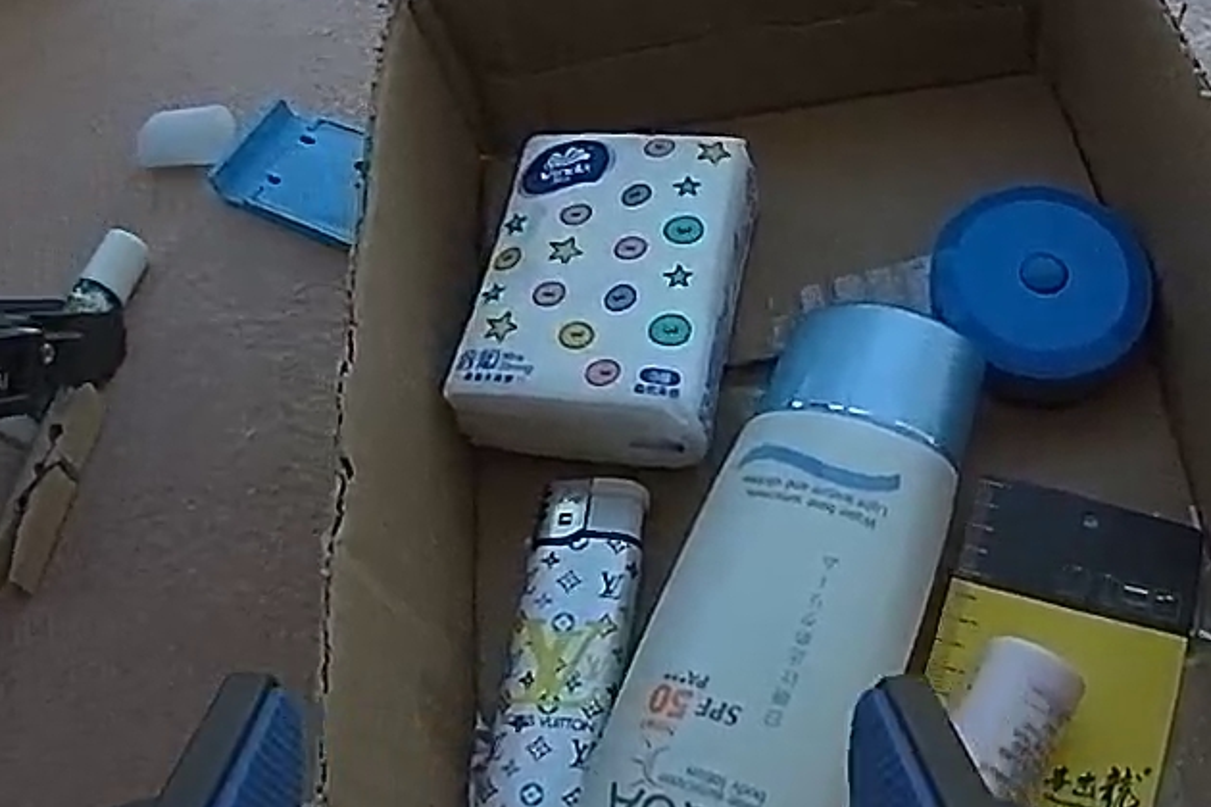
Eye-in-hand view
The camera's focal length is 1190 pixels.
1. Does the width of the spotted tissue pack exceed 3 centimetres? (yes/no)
Yes
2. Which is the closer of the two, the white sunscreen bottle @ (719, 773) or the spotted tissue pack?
The white sunscreen bottle
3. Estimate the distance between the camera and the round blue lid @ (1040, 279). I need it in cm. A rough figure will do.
24 centimetres
